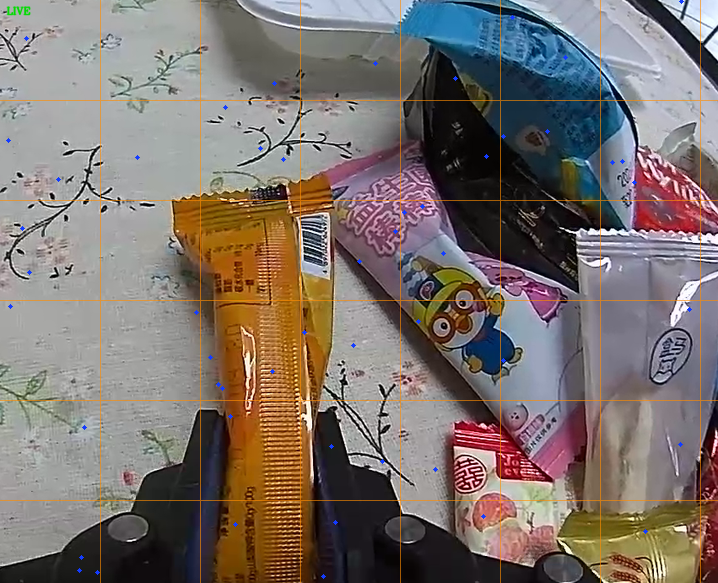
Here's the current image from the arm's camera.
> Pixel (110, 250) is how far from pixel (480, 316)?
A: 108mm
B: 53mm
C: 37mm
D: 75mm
A
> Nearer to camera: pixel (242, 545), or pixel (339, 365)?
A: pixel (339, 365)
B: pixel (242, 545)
B
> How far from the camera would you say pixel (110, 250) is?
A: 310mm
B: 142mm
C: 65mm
B
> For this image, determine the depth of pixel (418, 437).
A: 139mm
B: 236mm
A
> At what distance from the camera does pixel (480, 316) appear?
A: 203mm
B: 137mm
B
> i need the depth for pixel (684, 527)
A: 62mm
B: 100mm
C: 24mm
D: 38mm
B
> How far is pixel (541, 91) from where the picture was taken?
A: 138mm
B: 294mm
A
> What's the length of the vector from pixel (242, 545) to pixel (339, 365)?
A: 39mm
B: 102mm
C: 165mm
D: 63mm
D
